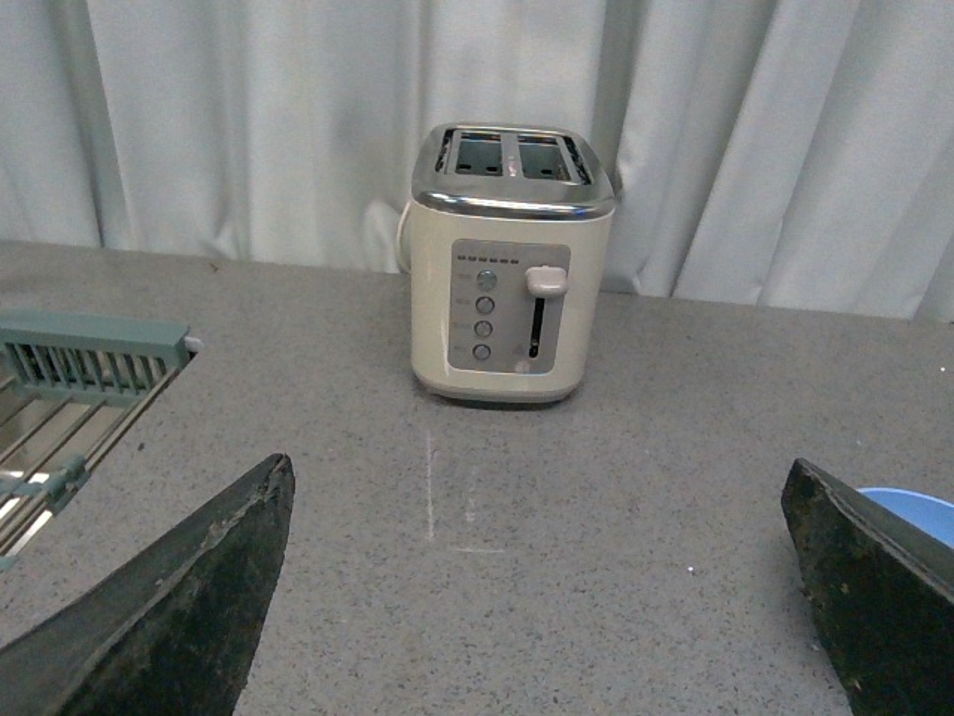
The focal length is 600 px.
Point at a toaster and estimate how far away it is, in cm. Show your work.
Pixel: (512, 205)
Opposite edges: (411, 255), (601, 271)
Span in the image = sqrt((601 - 411)^2 + (271 - 255)^2) = 191 px
Actual span: about 14.3 cm
Distance = focal length * actual span / span in the image = 600 * 14.3 / 191 = 44.9 cm
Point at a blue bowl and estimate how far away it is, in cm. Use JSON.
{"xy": [929, 513], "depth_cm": 36.8}
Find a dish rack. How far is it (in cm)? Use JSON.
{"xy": [81, 373], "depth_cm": 60.8}
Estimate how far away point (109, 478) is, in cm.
42.4
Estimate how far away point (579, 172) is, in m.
0.48
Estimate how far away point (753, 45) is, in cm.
56.5
